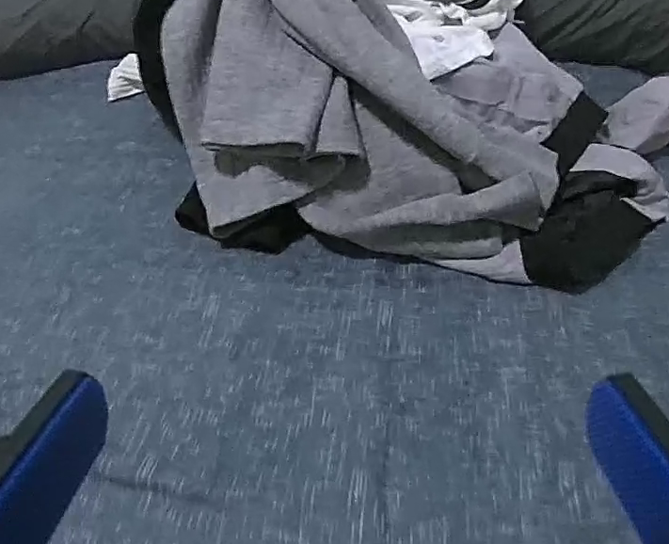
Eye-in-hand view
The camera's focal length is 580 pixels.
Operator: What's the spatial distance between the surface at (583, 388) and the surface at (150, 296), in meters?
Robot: 0.352 m
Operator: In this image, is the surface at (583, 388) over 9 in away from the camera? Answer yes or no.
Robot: Yes
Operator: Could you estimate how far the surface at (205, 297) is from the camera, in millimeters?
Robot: 469 mm
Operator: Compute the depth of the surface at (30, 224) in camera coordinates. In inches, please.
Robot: 21.3 in
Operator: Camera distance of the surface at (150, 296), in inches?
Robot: 18.6 in
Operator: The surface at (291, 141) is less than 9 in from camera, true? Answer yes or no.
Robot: No
